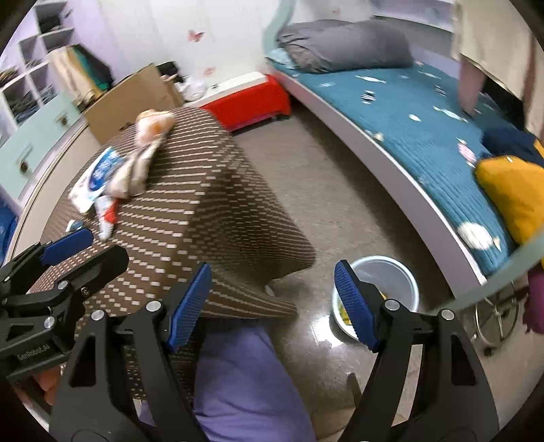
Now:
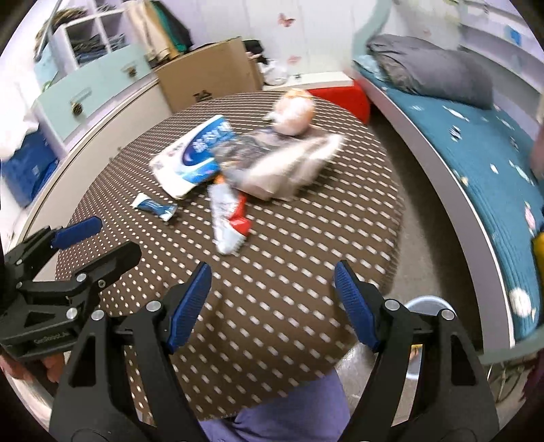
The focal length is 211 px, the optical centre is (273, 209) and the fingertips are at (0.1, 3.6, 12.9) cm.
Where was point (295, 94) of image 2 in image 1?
[143, 115]
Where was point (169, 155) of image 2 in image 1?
[79, 186]
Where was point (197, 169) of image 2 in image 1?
[100, 192]
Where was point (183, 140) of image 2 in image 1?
[87, 173]
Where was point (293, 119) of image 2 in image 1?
[143, 135]
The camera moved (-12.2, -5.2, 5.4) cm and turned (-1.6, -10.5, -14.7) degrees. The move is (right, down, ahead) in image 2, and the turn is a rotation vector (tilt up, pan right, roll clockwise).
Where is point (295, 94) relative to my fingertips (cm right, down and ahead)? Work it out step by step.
In image 1: (143, 115)
Lens distortion: too large to triangulate
Depth by eye ≈ 20.3 cm
Right of the camera ≈ 2.4 cm
Down from the camera ≈ -12.6 cm
From the fingertips = (right, down, depth) − fingertips = (2.4, -12.6, 20.3) − (0.1, 3.6, 12.9) = (2.3, -16.2, 7.4) cm
Between the fingers? no
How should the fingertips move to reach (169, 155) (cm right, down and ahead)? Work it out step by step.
In image 1: (79, 186)
Lens distortion: too large to triangulate
Depth by eye ≈ 22.7 cm
Right of the camera ≈ -12.6 cm
Down from the camera ≈ -6.6 cm
From the fingertips = (right, down, depth) − fingertips = (-12.6, -6.6, 22.7) − (0.1, 3.6, 12.9) = (-12.7, -10.2, 9.8) cm
Between the fingers? no
